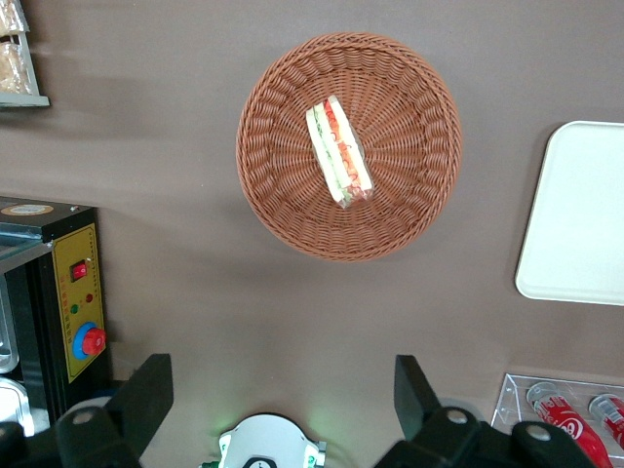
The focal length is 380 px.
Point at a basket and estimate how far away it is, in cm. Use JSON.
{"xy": [283, 190], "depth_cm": 55.8}
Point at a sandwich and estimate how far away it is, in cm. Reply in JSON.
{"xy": [340, 154], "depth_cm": 45.3}
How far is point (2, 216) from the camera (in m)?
0.501
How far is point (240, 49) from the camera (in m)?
0.513
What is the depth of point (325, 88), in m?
0.510
